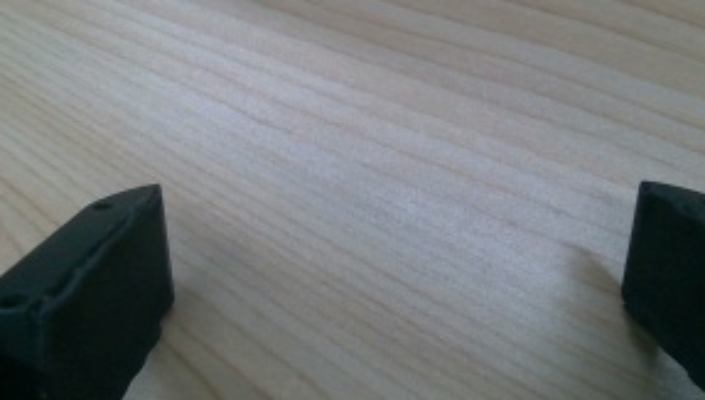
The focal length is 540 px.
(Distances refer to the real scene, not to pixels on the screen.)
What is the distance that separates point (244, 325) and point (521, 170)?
74mm

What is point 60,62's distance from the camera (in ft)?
0.473

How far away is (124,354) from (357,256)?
0.057 m

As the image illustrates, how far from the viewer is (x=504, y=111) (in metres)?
0.137

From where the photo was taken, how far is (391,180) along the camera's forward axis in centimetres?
12.9

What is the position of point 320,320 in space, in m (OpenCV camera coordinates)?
(-0.007, 0.026, 0.116)

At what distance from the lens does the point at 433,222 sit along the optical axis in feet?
0.410

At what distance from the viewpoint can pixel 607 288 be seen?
0.388 ft

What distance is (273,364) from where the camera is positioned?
11.2 cm

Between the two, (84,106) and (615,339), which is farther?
(84,106)

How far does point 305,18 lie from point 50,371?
4.62 inches

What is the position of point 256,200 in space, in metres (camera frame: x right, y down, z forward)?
(-0.023, 0.000, 0.127)

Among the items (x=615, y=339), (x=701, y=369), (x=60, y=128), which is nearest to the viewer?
(x=701, y=369)

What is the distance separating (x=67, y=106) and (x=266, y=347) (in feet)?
0.272

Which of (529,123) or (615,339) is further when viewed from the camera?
(529,123)

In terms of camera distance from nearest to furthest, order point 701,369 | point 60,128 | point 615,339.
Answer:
point 701,369 → point 615,339 → point 60,128

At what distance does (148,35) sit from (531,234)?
0.115 m

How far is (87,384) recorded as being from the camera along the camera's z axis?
2.62 inches

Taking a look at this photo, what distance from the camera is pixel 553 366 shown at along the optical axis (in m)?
0.112

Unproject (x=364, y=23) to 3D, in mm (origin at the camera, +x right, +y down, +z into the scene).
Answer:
(4, -50, 149)

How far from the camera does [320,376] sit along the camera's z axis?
0.364 ft

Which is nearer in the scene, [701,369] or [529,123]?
[701,369]

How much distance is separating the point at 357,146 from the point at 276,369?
5.6 cm
